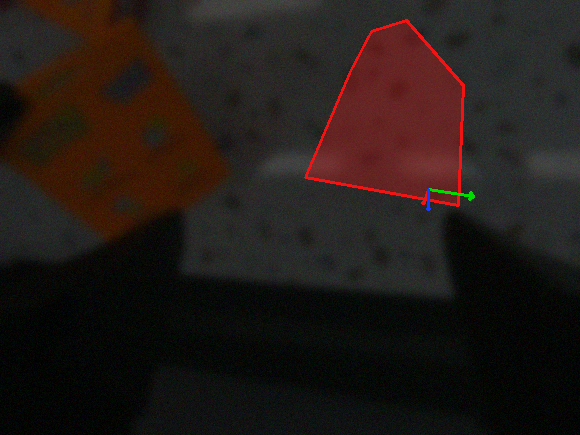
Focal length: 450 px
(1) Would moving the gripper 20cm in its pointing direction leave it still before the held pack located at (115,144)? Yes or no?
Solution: no
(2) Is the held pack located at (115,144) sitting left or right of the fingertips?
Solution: Confirmed: left.
